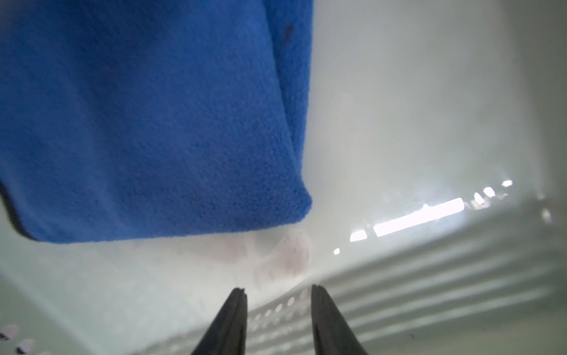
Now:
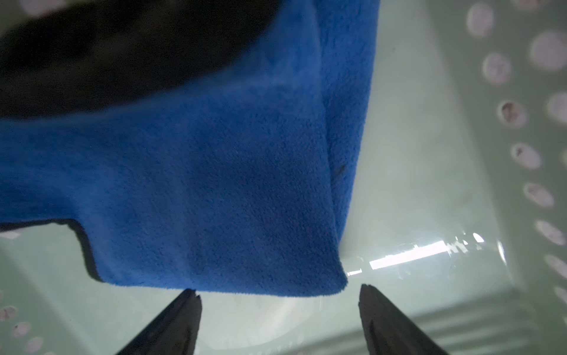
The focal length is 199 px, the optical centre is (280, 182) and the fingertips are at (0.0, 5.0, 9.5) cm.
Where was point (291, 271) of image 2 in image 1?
[233, 190]
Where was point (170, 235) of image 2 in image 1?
[86, 166]
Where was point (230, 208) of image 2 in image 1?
[147, 114]
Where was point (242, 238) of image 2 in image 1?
[170, 156]
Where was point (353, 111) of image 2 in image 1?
out of view
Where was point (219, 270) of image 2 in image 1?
[151, 204]
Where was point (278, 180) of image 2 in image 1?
[200, 60]
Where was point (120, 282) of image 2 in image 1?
[54, 237]
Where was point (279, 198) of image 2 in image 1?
[204, 87]
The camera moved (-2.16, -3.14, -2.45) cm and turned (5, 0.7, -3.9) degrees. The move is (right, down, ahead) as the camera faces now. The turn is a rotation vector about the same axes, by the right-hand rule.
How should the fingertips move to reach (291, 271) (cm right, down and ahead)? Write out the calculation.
Same point in image 1: (233, 190)
Lens distortion: small, but non-square pixels can throw off triangulation
Depth ≈ 9.2 cm
Right of the camera ≈ 0.5 cm
Down from the camera ≈ 3.8 cm
From the fingertips = (right, down, depth) - fingertips = (0.5, 3.8, 9.2) - (0.0, 5.0, 9.5) = (0.5, -1.2, -0.3) cm
Between the fingers? maybe
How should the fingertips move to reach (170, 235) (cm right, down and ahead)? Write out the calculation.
Same point in image 1: (86, 166)
Lens distortion: small
Without the rotation = (86, 166) rotated by (-5, -0.7, 3.9) degrees = (83, 170)
Shift in x = 83 - 170 = -87 px
Pixels from centre = 83 - 280 = -197 px
Depth = (focal length × move right - pixels from centre × move ahead) / shift = (199 × (-2.16) - (-197) × (-2.45)) / (-87) = (-429.84 - 482.65) / (-87) = -912.49 / (-87) = 10.5 cm
Right of the camera ≈ -5.8 cm
Down from the camera ≈ 2.6 cm
From the fingertips = (right, down, depth) - fingertips = (-5.8, 2.6, 10.5) - (0.0, 5.0, 9.5) = (-5.8, -2.4, 1.0) cm
Between the fingers? no
